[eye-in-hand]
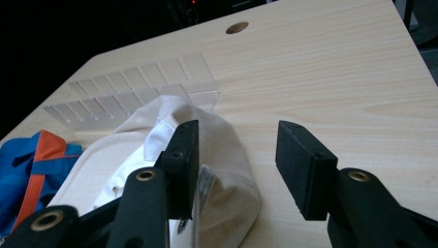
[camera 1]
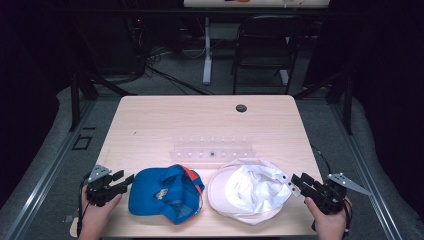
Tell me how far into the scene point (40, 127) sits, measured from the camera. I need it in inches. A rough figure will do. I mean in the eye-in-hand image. Roughly 20 inches.
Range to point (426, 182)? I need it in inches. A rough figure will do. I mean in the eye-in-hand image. Roughly 6 inches.
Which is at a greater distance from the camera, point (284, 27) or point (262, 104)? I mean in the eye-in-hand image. Point (284, 27).
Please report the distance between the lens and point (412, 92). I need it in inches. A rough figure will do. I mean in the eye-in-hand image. Roughly 8 inches.
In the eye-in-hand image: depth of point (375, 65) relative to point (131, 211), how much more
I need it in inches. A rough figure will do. Roughly 8 inches.
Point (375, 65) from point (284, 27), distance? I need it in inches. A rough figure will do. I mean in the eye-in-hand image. Roughly 7 inches.
